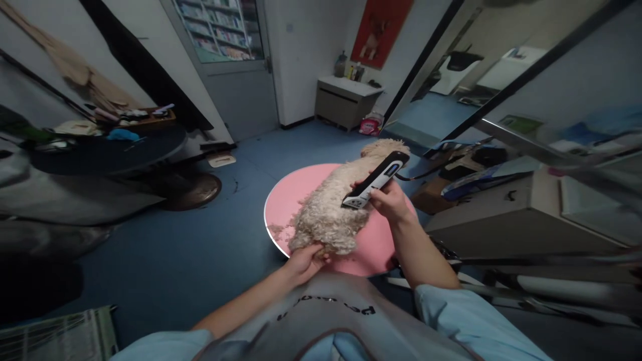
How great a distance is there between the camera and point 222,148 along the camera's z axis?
1994 millimetres

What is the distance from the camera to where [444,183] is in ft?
5.314

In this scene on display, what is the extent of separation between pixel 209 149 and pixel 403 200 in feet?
7.317

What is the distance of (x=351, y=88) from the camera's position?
199.3cm

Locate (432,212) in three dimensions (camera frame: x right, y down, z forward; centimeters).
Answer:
(116.6, 39.7, 158.5)

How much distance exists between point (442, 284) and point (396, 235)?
13.0 cm

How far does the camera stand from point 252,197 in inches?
68.84

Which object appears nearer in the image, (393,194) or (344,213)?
(393,194)

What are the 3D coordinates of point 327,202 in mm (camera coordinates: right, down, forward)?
(24, 56, 348)

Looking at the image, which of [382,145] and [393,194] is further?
[382,145]

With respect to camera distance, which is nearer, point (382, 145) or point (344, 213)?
point (344, 213)

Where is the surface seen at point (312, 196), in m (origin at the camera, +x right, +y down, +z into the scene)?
(-0.010, 0.044, 0.387)

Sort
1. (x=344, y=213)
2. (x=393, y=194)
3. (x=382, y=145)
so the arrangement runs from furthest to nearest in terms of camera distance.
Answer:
(x=382, y=145), (x=344, y=213), (x=393, y=194)

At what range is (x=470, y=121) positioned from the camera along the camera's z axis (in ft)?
5.645

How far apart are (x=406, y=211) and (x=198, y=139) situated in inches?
80.73

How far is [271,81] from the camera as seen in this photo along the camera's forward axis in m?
1.754

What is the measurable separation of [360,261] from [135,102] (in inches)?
71.45

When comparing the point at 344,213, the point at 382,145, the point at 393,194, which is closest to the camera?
the point at 393,194

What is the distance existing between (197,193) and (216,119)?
1038 mm

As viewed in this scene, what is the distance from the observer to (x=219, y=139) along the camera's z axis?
5.897 ft

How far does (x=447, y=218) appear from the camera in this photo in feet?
4.351

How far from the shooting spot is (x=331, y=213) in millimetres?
328

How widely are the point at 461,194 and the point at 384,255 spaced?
1.289 m
